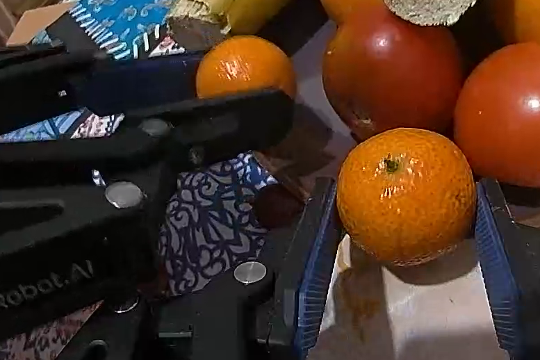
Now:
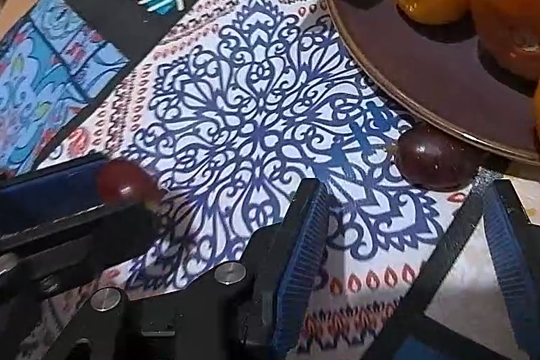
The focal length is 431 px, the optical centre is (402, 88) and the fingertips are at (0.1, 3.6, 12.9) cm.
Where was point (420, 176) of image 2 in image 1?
[276, 225]
